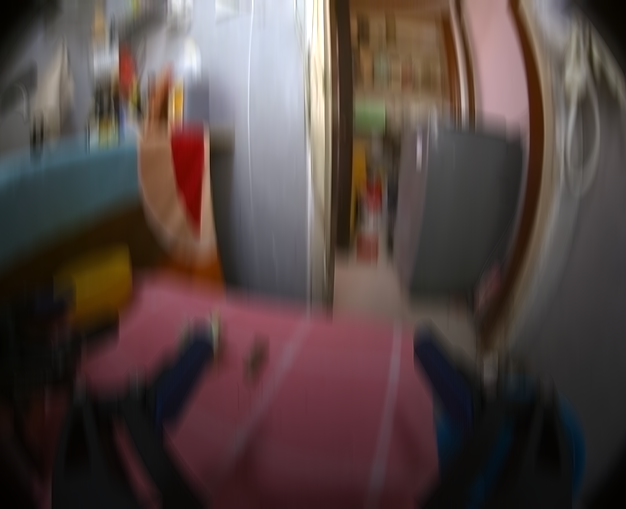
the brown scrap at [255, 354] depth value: 20.7 centimetres
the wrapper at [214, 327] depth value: 22.1 centimetres
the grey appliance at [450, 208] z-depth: 80.4 centimetres
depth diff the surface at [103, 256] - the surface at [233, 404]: 11.5 centimetres
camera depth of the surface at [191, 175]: 41.7 centimetres
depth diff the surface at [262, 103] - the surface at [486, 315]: -30.9 centimetres
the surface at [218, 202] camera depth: 62.8 centimetres
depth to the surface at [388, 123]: 132.4 centimetres
